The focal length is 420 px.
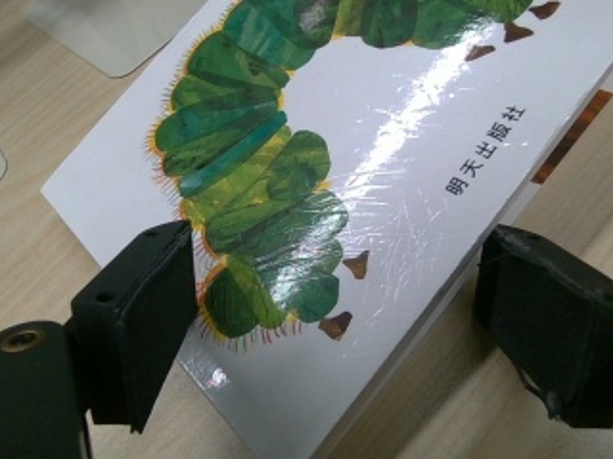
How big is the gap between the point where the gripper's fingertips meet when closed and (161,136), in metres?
0.06

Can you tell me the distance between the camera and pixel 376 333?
0.08 metres

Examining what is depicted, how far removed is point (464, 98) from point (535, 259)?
38mm

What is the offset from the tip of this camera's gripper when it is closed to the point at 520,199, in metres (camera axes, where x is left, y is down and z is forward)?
(-0.050, -0.015, 0.003)

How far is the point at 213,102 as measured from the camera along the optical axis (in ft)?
0.38

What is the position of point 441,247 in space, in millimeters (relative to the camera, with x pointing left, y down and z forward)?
(-26, 4, 81)

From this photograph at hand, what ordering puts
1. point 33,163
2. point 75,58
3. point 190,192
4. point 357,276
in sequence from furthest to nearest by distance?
point 75,58 > point 33,163 > point 190,192 > point 357,276

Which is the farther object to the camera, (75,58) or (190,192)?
(75,58)

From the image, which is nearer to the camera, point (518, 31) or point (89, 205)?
point (518, 31)

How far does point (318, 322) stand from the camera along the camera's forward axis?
8.2 cm

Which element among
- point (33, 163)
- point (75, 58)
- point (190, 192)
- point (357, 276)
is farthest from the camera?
point (75, 58)

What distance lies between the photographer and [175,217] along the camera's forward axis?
0.10 m

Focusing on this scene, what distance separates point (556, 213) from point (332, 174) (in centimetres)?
6.5

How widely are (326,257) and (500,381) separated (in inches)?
1.97

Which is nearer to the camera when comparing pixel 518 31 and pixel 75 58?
pixel 518 31

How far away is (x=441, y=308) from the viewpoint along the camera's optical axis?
99mm

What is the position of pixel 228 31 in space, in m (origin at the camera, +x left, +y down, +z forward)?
(0.024, -0.063, 0.130)

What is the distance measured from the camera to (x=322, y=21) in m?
0.11

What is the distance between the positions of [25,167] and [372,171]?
0.533 ft

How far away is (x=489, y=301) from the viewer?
0.09 meters

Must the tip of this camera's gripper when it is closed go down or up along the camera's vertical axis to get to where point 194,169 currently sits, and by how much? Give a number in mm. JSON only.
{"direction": "up", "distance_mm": 22}

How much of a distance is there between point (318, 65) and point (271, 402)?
0.08 meters

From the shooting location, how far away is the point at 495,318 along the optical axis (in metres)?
0.09

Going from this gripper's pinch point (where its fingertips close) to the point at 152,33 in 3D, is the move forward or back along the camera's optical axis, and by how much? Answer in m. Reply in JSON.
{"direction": "forward", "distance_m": 0.094}

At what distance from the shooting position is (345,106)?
0.10m

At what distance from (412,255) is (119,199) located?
81 millimetres

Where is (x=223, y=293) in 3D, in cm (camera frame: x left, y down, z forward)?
(1.8, 1.4, 9.0)
